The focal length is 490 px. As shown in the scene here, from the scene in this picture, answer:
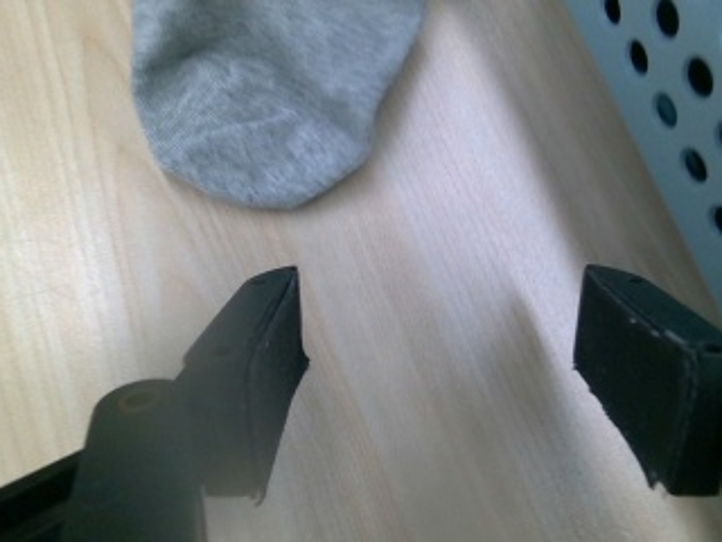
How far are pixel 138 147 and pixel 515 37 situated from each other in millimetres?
120

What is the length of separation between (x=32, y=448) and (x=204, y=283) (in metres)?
0.07

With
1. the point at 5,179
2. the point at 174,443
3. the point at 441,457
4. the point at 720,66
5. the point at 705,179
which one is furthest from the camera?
the point at 5,179

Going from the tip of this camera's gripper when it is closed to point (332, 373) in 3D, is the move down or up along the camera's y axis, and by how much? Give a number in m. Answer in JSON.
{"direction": "down", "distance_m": 0.022}

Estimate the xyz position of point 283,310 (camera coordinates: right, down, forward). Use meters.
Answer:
(-0.014, 0.007, 0.090)

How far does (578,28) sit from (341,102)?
75 mm

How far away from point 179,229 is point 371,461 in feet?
0.29

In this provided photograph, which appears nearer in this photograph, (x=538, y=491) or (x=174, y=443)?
(x=174, y=443)

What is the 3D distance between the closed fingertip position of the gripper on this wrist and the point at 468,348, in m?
0.03

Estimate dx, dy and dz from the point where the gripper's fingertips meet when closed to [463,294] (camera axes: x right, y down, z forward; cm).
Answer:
(1.2, 0.0, 2.4)

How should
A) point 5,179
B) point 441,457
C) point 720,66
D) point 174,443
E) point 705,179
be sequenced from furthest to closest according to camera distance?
1. point 5,179
2. point 441,457
3. point 705,179
4. point 720,66
5. point 174,443

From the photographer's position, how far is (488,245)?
136mm

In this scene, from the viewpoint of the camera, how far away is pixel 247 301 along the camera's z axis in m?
0.09

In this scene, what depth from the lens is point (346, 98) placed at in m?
0.13

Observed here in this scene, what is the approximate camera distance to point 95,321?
0.489 feet

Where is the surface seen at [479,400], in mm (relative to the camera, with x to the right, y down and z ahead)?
(32, 35, 131)

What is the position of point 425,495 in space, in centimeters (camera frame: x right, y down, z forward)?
(1.7, 6.0, 13.0)

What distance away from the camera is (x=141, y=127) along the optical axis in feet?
0.51

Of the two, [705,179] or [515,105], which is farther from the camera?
[515,105]

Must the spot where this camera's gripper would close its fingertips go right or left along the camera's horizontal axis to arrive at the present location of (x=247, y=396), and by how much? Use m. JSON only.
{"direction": "left", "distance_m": 0.033}

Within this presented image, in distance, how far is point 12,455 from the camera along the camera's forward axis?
0.15 meters

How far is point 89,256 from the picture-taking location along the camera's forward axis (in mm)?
152

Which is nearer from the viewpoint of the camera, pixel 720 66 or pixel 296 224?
pixel 720 66

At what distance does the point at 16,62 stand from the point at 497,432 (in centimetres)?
18.8

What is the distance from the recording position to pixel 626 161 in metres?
0.13

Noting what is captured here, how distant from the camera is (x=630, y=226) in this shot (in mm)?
131

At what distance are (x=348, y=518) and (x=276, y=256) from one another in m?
0.07
